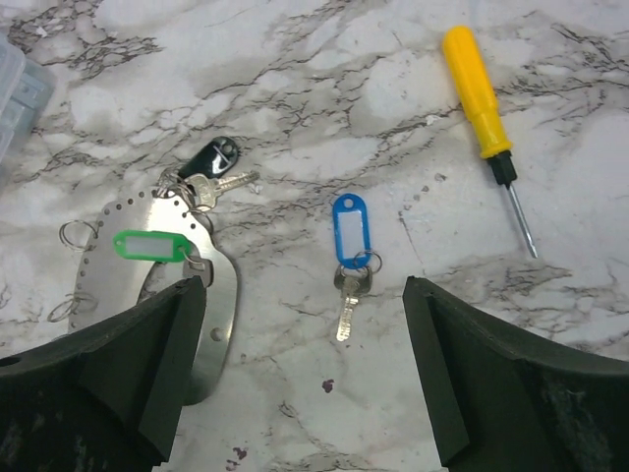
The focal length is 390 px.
Q1. Would denying that the blue-tagged key at (352,241) is to the left of the green-tagged key at (158,246) be a mistake?
A) yes
B) no
A1. B

Q2. Once the photo is flipped left to right, which side of the frame holds the green-tagged key at (158,246), left or right?
A) left
B) right
A2. B

